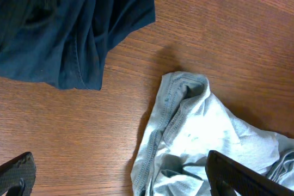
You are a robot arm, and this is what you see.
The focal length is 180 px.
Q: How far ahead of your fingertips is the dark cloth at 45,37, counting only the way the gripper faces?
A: 5.7 centimetres
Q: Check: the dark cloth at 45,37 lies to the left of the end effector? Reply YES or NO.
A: YES
